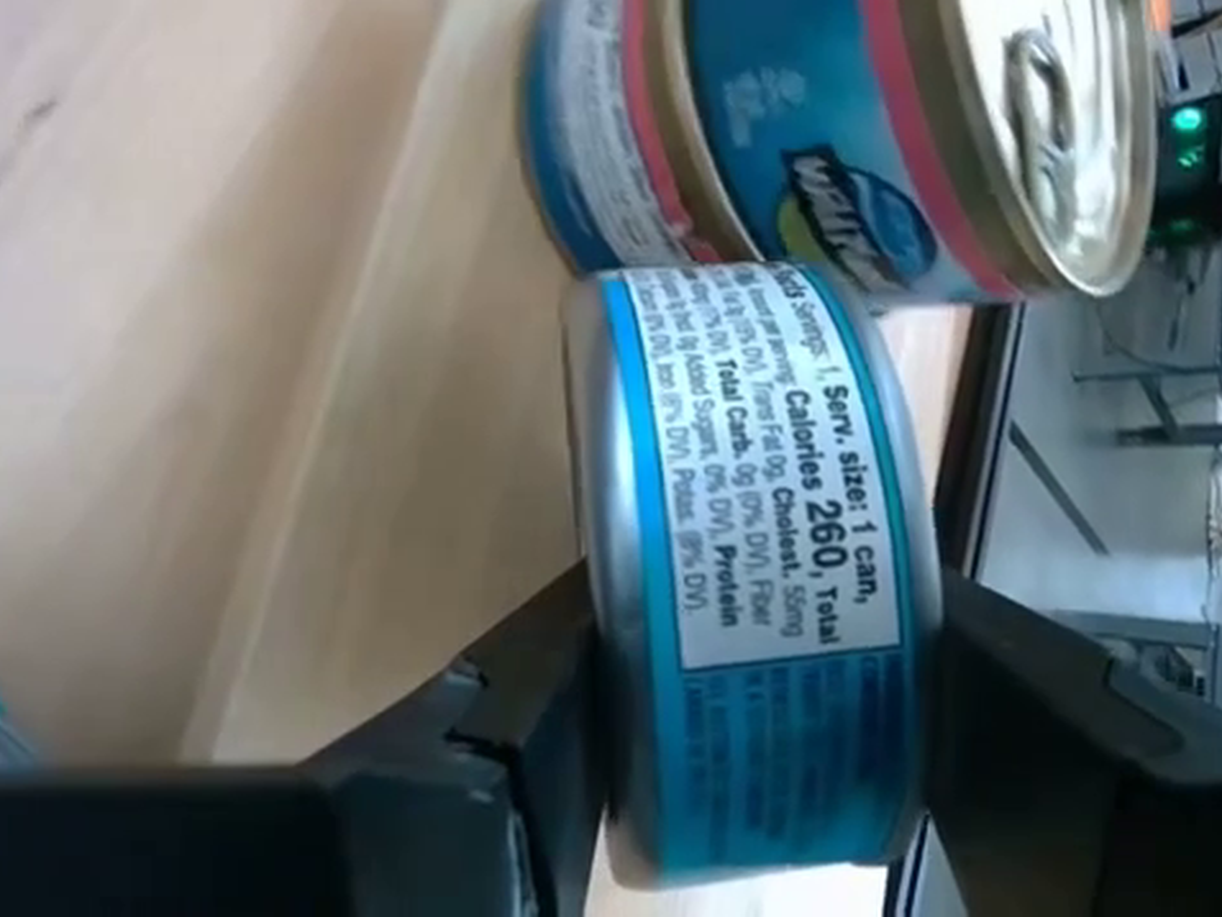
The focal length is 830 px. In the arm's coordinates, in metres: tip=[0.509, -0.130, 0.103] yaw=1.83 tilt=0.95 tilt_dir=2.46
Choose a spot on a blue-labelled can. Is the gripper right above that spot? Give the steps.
Blue-labelled can: pixel (757, 585)
Spot straight below the gripper: (483, 591)
Gap right in the image ≈ -0.021 m (as if seen from straight overhead; perspective puts the point's pixel right of the landing spot)
Gap up in the image ≈ 0.002 m
Image right, in the arm's axes = (cos(yaw), sin(yaw)) = (cos(1.83), sin(1.83)) = (-0.256, 0.967)
Image up, in the arm's axes = (-sin(yaw), cos(yaw)) = (-0.967, -0.256)
Move = gap right · image right + gap up · image up = -0.021 · (-0.256, 0.967) + 0.002 · (-0.967, -0.256) = (0.003, -0.021) m
Goal = tip + move = (0.509, -0.130) + (0.003, -0.021) = (0.512, -0.151) m
Distance to move = √(0.003² + (-0.021)²) = 0.021 m
Lined up (within 0.02 m)? 0.021 ≥ 0.02, so no
